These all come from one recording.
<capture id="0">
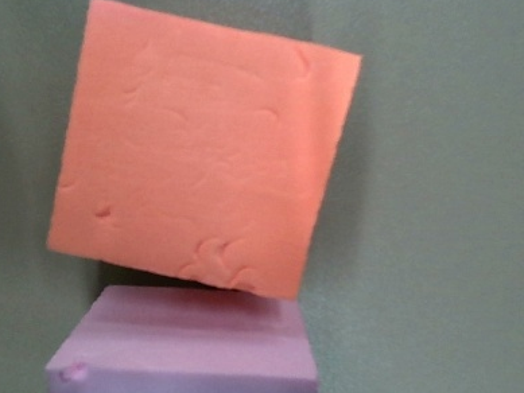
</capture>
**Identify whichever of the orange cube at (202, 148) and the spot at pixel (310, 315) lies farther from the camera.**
The spot at pixel (310, 315)

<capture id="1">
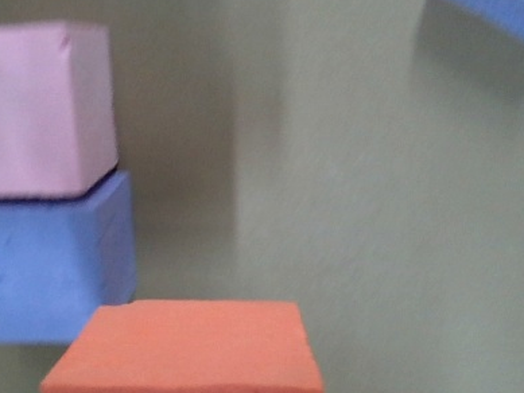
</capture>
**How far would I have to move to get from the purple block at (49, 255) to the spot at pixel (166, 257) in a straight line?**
Approx. 75 mm

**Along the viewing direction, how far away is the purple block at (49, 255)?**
Approx. 205 mm

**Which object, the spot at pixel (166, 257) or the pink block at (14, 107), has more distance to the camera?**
The spot at pixel (166, 257)

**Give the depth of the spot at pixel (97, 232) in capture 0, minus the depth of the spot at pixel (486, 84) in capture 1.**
-132 mm

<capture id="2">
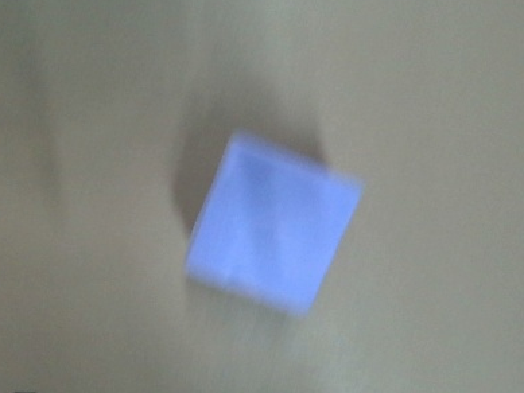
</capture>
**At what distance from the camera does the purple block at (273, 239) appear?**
Approx. 223 mm

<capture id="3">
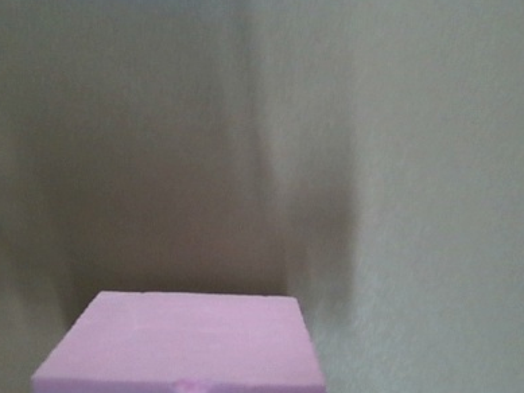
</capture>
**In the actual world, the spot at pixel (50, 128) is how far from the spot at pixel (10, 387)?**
Approx. 93 mm

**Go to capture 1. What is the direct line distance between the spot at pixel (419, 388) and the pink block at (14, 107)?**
Approx. 253 mm

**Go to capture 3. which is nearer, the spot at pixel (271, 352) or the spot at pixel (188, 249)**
The spot at pixel (271, 352)

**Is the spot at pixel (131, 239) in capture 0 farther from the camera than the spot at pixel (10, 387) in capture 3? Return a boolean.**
False

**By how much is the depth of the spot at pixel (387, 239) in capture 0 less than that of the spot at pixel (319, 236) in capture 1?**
82 mm

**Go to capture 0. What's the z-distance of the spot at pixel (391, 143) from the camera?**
Approx. 183 mm

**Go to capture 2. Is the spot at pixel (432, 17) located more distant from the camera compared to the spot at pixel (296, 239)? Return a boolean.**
True

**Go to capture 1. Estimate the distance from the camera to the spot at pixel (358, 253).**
Approx. 272 mm

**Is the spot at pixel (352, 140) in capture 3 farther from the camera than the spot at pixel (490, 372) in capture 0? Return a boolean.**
False

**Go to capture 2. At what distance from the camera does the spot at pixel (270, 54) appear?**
Approx. 271 mm

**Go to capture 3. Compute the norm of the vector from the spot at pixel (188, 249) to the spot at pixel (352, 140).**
Approx. 62 mm

